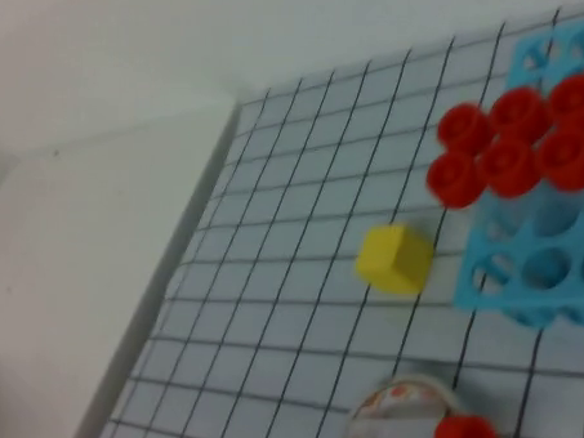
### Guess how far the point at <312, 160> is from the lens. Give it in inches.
25.5 inches.

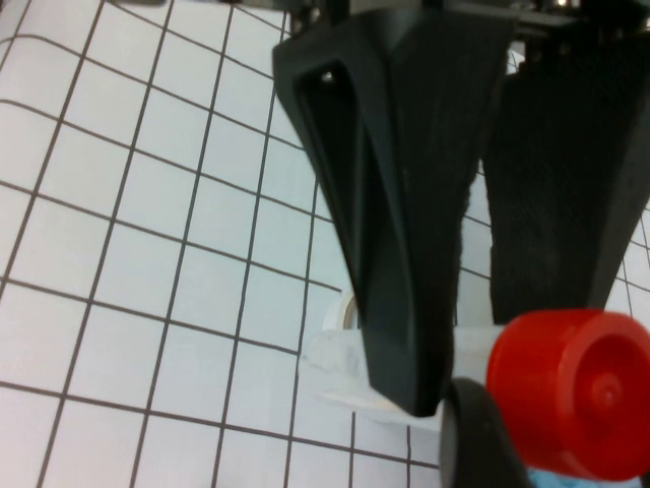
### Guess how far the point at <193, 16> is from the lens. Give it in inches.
16.7 inches.

